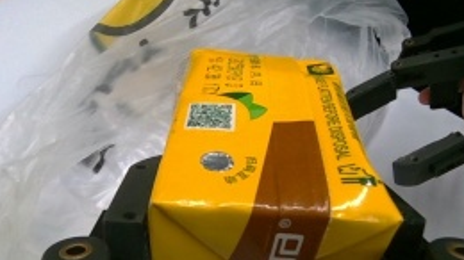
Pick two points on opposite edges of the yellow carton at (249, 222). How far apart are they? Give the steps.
Physical span ≈ 4.5 cm
Opposite edges: (149, 222), (400, 222)
Span in the image = 400 - 149 = 251 px
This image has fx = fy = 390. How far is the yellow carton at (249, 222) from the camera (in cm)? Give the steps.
Depth = focal length · physical span / span in the image = 390 · 4.5 / 251 = 7.0 cm
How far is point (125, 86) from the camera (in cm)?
27.9
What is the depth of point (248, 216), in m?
0.069
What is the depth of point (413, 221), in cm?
7.4
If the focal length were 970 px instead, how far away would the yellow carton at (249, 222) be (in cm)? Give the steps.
Depth = focal length · physical span / span in the image = 970 · 4.5 / 251 = 17.4 cm
